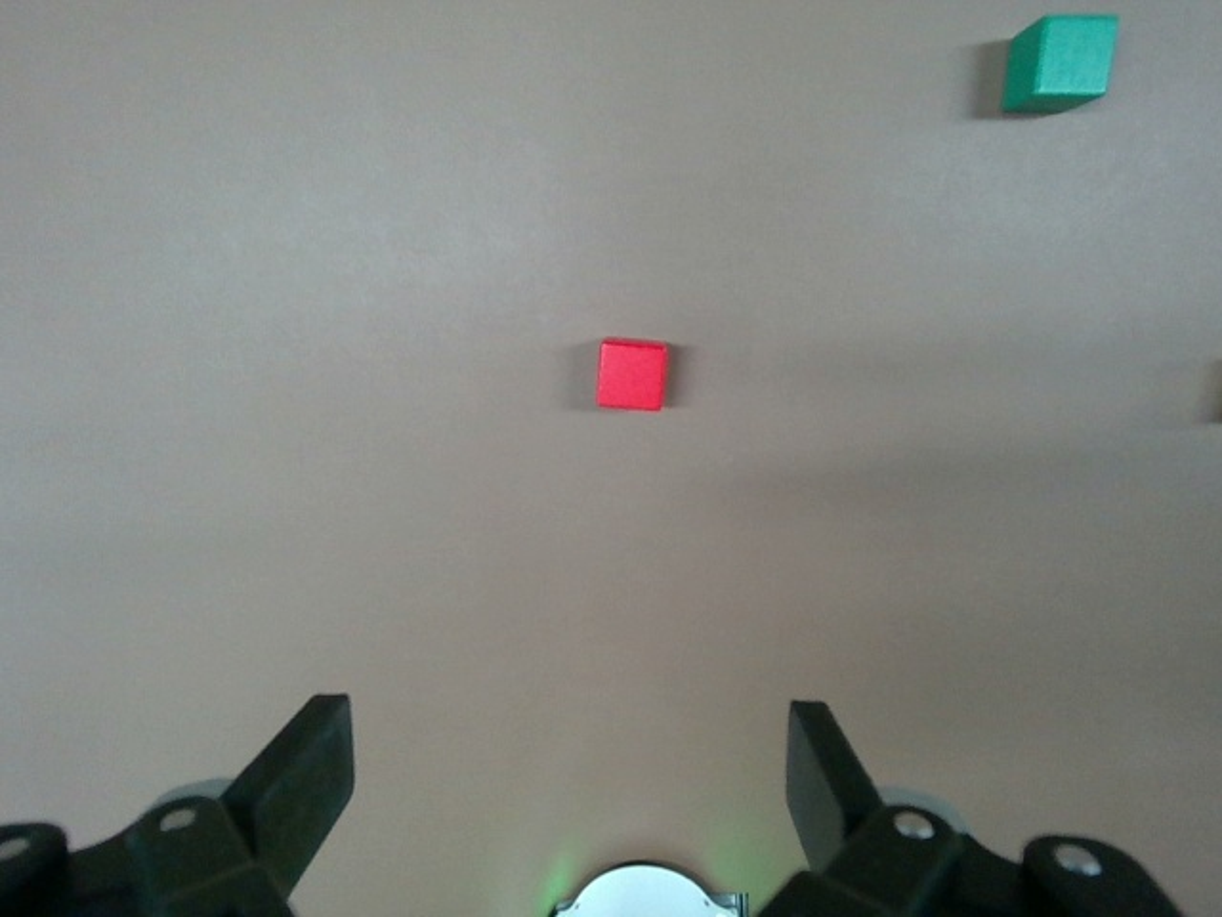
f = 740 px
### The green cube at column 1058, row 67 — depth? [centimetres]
Roughly 50.1cm from the viewpoint.

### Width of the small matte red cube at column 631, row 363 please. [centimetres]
Somewhere near 5.1cm.

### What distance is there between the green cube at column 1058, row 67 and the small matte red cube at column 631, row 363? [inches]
It's about 14.0in.

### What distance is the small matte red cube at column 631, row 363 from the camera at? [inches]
Roughly 22.2in from the viewpoint.

